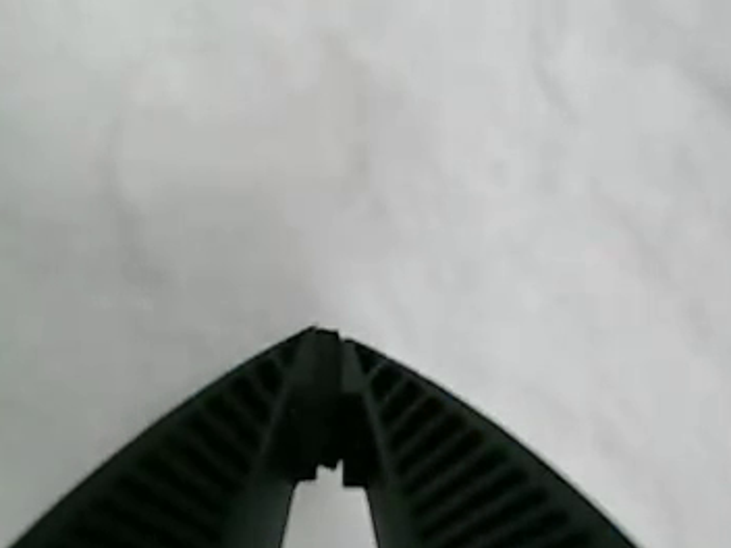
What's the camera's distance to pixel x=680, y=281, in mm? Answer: 126 millimetres
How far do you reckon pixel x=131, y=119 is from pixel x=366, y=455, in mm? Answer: 53 millimetres
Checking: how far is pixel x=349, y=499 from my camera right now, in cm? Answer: 13.7 centimetres
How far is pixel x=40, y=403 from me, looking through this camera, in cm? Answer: 13.4 centimetres
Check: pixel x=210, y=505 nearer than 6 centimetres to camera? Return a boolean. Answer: false
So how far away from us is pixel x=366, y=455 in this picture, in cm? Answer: 11.4 centimetres
